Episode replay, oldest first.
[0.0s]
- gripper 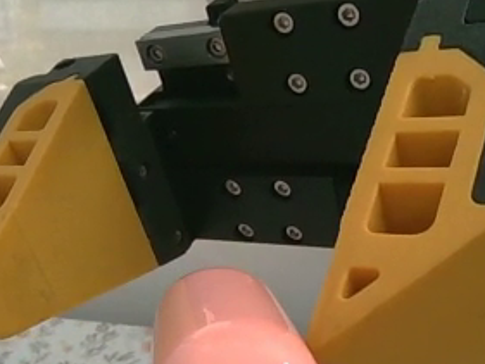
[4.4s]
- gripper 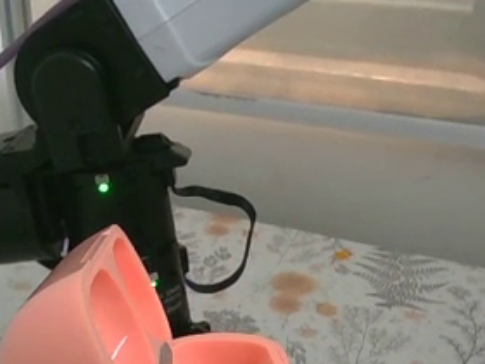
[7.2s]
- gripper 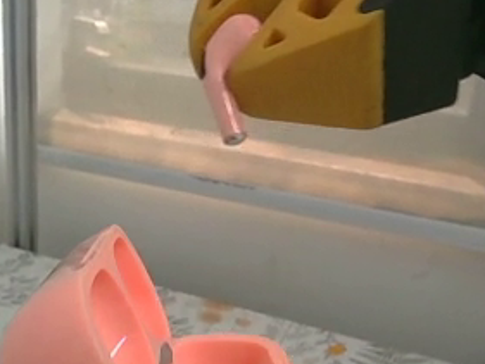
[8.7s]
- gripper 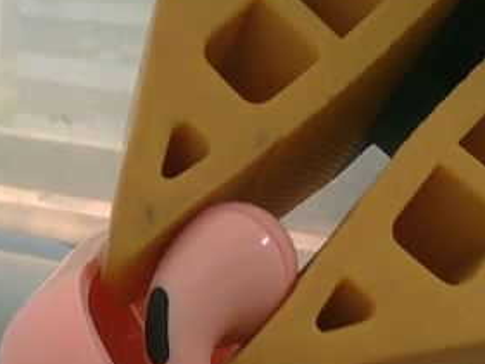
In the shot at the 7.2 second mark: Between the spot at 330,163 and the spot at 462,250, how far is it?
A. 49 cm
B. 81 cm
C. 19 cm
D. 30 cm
C.
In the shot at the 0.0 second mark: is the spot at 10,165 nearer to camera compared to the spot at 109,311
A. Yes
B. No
A.
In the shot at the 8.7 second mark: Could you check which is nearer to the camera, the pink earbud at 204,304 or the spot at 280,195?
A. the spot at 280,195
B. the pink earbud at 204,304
B.
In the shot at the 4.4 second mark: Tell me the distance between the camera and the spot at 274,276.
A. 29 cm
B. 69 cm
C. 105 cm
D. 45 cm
B.
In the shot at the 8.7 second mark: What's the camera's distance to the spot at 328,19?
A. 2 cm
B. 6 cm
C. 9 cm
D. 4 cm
C.
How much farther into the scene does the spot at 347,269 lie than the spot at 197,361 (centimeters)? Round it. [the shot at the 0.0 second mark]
3 cm
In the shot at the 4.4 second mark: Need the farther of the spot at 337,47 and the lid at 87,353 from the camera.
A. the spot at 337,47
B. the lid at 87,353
A.
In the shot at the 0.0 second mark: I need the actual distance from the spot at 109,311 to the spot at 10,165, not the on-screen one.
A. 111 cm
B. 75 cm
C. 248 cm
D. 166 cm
B.
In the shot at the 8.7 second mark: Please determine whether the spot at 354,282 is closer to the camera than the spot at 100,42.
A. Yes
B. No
A.
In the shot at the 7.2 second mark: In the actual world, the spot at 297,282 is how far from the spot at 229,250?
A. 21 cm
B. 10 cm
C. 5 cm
B.
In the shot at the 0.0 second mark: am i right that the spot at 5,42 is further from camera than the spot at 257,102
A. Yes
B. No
A.
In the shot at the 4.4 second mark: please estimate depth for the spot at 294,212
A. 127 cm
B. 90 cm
B.
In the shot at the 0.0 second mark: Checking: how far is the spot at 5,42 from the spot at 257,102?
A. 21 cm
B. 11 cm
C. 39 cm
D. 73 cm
D.
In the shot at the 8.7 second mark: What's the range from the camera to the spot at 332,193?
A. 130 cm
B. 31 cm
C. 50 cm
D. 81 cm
D.
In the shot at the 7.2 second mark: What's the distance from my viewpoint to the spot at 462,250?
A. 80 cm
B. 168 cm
A.
